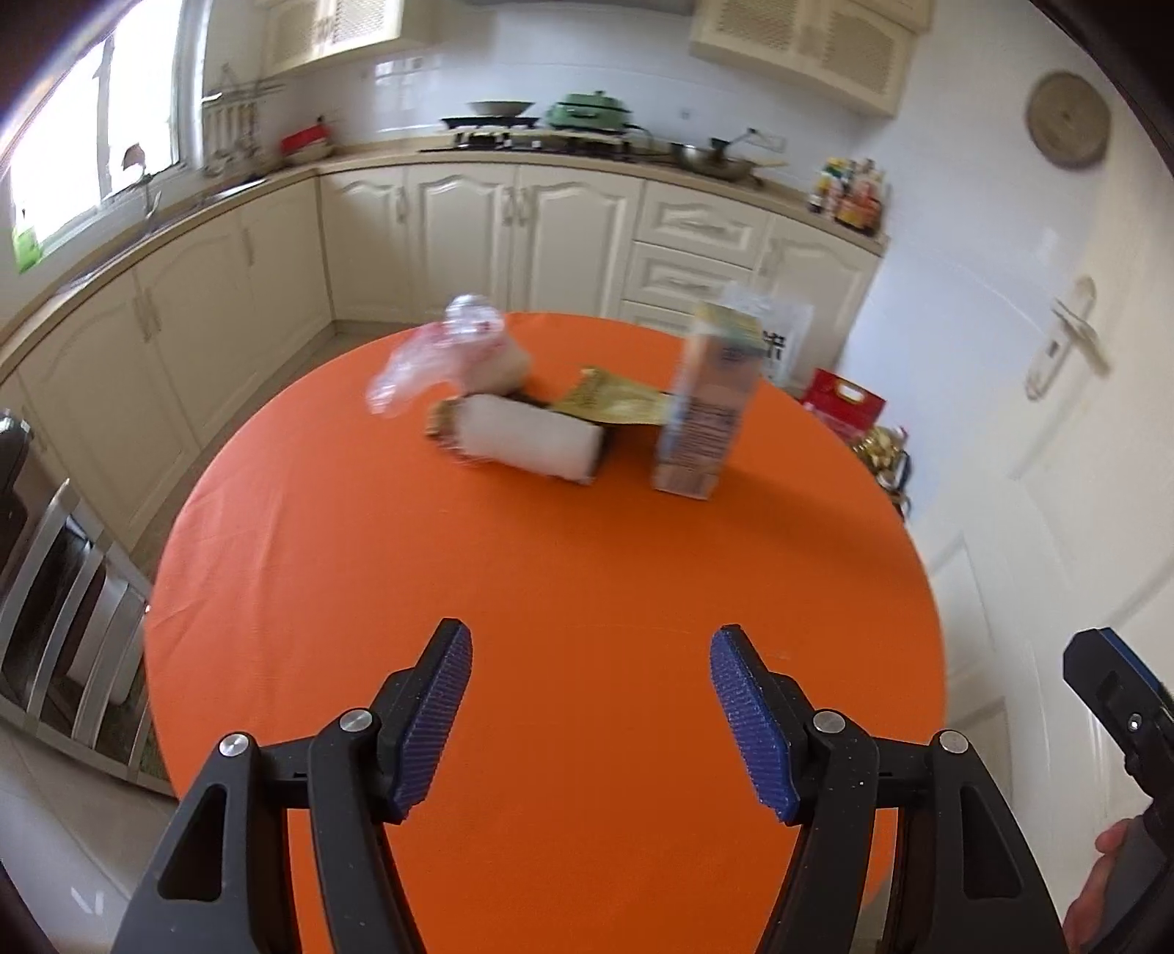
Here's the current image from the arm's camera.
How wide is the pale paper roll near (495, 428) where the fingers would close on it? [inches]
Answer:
about 1.8 in
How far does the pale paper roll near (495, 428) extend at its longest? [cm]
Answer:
about 10.7 cm
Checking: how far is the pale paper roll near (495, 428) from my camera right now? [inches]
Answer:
about 13.1 in
